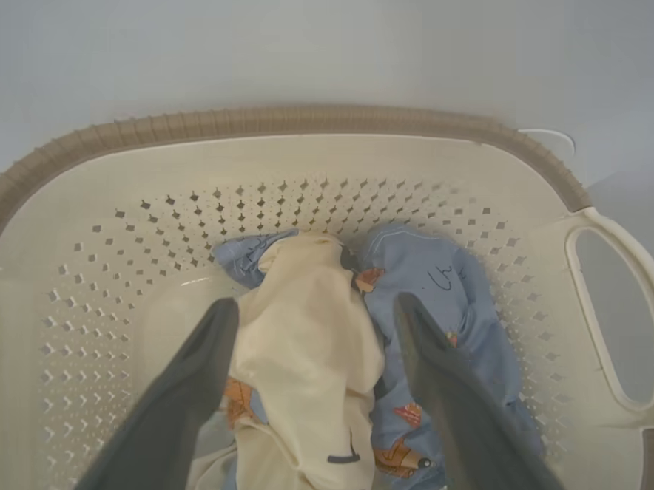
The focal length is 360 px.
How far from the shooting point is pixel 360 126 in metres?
0.187

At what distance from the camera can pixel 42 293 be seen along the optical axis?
158 mm

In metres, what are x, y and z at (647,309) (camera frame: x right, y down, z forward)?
(0.161, 0.032, 0.177)

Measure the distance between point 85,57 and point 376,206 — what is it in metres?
0.174

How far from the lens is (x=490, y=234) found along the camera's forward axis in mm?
245

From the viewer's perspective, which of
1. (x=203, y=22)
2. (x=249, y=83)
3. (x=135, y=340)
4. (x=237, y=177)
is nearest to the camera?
(x=203, y=22)

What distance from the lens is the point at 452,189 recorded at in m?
0.237

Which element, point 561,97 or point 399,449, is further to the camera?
point 399,449

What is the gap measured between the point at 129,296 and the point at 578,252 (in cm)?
26.7

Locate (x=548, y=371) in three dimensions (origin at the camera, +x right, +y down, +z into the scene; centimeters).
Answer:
(13.5, 7.7, 21.5)

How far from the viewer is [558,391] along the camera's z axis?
209 millimetres

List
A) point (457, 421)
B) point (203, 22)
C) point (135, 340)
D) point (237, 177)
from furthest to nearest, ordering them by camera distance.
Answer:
point (135, 340)
point (237, 177)
point (203, 22)
point (457, 421)

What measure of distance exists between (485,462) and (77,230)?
18.7 cm

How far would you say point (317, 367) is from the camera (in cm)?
18.2

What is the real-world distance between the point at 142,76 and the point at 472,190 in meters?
0.189

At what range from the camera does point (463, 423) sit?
6.5 cm

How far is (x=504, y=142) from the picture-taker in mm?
202

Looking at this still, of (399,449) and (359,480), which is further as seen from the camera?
(399,449)

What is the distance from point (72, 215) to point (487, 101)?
207mm

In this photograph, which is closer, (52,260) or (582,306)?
(52,260)

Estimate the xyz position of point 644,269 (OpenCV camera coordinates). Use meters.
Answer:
(0.154, 0.012, 0.173)

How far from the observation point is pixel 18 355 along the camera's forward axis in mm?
142

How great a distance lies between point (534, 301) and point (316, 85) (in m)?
0.182
